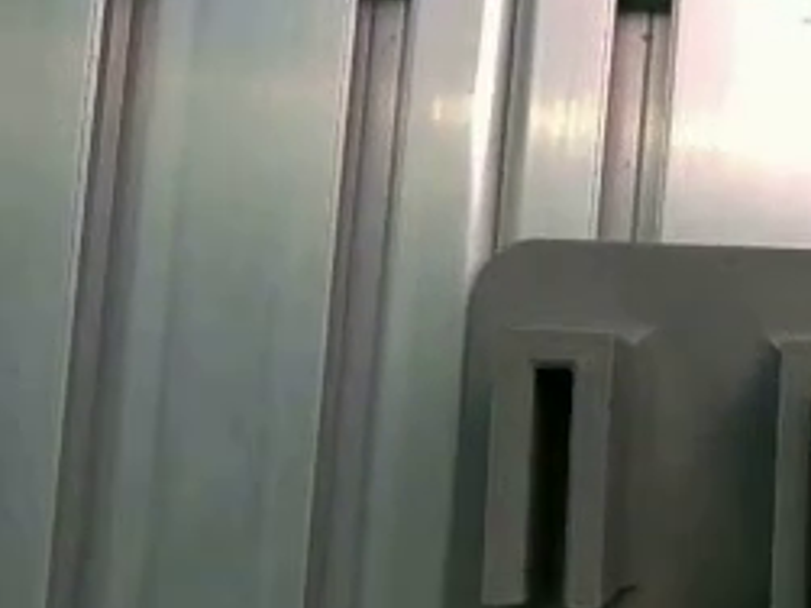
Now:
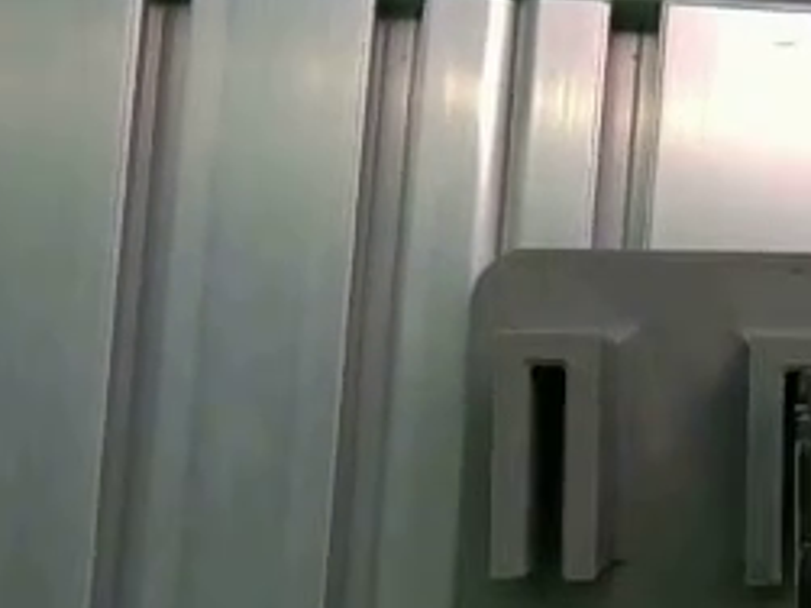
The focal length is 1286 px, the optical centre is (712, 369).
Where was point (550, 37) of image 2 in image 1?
[552, 14]
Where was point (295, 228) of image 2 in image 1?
[272, 223]
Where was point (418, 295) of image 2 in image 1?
[406, 298]
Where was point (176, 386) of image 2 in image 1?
[140, 397]
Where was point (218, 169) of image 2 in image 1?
[188, 159]
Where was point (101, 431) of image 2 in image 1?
[58, 446]
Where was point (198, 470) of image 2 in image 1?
[164, 489]
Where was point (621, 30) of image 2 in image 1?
[631, 9]
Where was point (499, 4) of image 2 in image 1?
out of view
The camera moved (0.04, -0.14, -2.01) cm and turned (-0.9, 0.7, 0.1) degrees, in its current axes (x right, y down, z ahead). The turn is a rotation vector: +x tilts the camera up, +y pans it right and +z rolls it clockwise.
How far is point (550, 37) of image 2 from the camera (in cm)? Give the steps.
Match in image 1: (552, 14)
Lens distortion: small
Corrected for the turn = (552, 14) rotated by (0.9, -0.7, -0.1) degrees = (535, -8)
Parallax in y = -8 - 37 = -45 px
Pixels from centre = -8 - 369 = -377 px
Depth = (focal length · move down - pixels from centre · move ahead) / parallax = (1286 · (-0.14) - (-377) · (-2.01)) / (-45) = (-180.04 - 757.77) / (-45) = -937.81 / (-45) = 20.8 cm
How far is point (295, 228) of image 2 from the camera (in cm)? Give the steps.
Match in image 1: (272, 223)
Lens distortion: small
Corrected for the turn = (272, 223) rotated by (0.9, -0.7, -0.1) degrees = (253, 203)
Parallax in x = 253 - 295 = -42 px
Pixels from centre = 253 - 712 = -459 px
Depth = (focal length · move right - pixels from centre · move ahead) / parallax = (1286 · 0.04 - (-459) · (-2.01)) / (-42) = (51.44 - 922.59) / (-42) = -871.15 / (-42) = 20.7 cm
